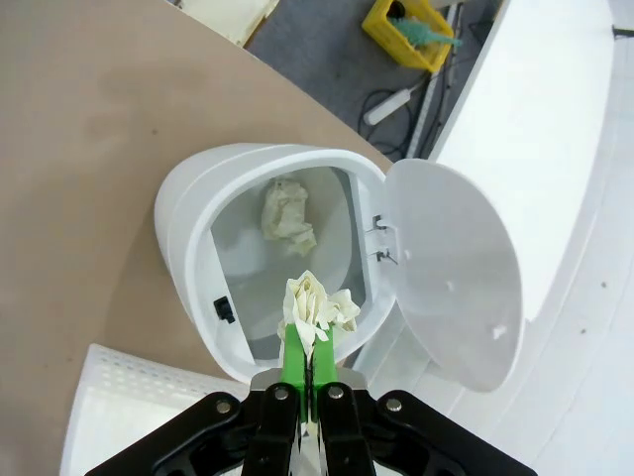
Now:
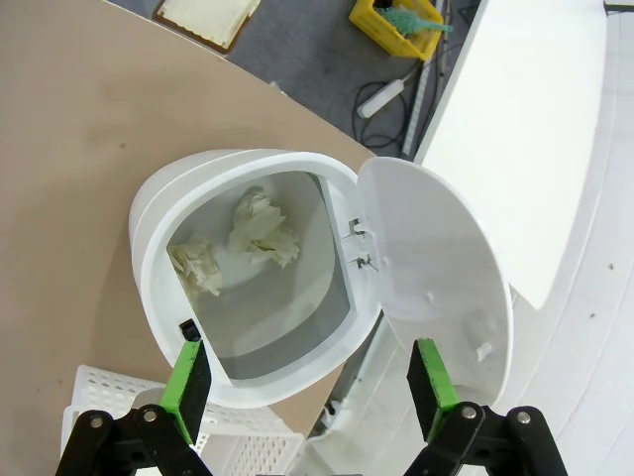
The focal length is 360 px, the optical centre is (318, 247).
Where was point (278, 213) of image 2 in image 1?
[303, 205]
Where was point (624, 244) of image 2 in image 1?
[618, 264]
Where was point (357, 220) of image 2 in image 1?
[379, 216]
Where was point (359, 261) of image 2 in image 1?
[378, 254]
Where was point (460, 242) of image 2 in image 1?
[482, 234]
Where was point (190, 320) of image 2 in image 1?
[224, 298]
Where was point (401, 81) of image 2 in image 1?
[408, 91]
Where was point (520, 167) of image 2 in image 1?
[522, 181]
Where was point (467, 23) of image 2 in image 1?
[477, 38]
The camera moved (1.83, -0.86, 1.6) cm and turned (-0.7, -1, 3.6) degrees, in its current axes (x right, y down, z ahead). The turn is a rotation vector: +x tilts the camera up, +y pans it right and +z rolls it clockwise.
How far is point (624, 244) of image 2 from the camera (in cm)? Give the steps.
Match in image 1: (618, 264)
Lens distortion: too large to triangulate
Depth by eye ≈ 92.8 cm
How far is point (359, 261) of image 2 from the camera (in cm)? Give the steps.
Match in image 1: (378, 254)
Lens distortion: small
Corrected for the turn = (378, 254) rotated by (0.7, 1, -3.6) degrees = (385, 246)
Shift in x = 385 - 359 = 26 px
Pixels from centre = 385 - 318 = 67 px
Depth = (focal length * move right - pixels from centre * move ahead) / shift = (360 * 1.83 - 67 * 1.6) / 26 = (658.8 - 107.2) / 26 = 551.6 / 26 = 21.2 cm
